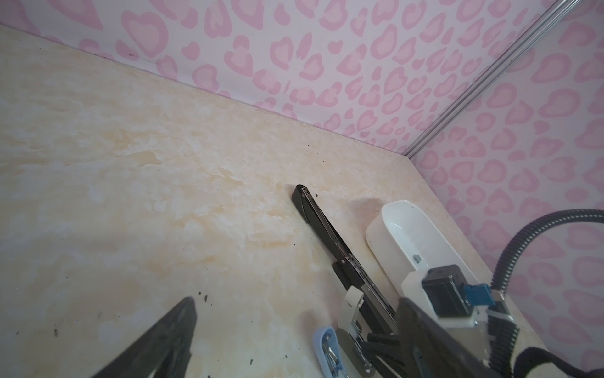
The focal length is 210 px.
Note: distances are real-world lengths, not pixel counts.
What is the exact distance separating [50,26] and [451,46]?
0.896 meters

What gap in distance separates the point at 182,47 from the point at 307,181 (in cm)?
36.5

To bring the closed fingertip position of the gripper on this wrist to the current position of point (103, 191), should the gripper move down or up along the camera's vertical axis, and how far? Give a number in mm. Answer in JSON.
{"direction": "up", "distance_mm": 47}

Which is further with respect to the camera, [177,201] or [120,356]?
[177,201]

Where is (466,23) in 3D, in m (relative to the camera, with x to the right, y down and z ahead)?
(0.451, -0.403, 0.550)

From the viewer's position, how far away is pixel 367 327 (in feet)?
1.016

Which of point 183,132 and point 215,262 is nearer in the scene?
point 215,262

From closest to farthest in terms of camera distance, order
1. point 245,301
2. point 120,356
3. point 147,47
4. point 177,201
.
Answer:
point 120,356 < point 245,301 < point 177,201 < point 147,47

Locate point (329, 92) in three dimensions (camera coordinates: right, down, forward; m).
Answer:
(0.101, -0.253, 0.597)

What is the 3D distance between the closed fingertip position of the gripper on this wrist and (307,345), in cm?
20.7

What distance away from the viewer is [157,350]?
6.9 centimetres

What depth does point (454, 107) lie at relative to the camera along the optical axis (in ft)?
2.441

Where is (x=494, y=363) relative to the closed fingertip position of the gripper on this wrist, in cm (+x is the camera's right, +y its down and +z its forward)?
(15.7, 7.7, 7.0)

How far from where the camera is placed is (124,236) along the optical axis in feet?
0.775

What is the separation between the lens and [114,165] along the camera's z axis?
27.9cm

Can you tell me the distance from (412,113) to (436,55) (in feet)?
0.581

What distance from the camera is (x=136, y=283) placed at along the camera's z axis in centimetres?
21.7

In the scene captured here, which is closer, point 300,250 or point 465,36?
point 300,250

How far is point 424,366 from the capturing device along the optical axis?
3.01 inches

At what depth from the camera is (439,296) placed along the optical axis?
7.01 inches

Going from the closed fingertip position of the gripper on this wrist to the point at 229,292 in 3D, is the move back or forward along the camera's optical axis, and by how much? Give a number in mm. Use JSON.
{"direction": "forward", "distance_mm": 158}

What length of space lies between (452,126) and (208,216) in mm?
878

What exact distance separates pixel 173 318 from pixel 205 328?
0.174m

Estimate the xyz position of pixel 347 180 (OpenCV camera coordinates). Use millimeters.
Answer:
(133, -18, 528)

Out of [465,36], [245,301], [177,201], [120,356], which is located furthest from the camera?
[465,36]

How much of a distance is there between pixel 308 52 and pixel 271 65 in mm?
93

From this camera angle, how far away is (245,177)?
373mm
